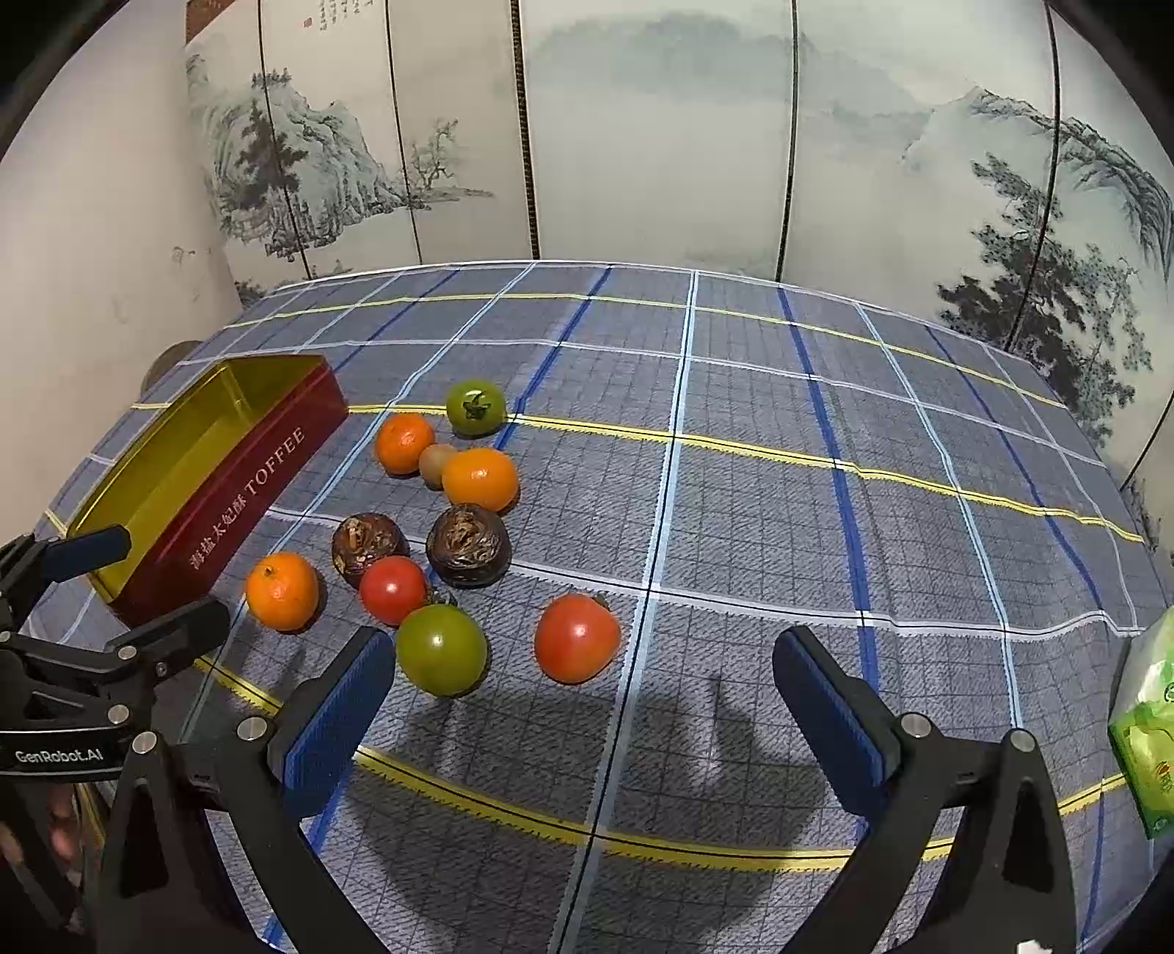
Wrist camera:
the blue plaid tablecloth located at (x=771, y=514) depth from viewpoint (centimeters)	23
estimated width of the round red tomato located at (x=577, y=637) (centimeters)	4
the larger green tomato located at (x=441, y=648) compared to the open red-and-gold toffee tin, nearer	larger green tomato
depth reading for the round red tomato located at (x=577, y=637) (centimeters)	16
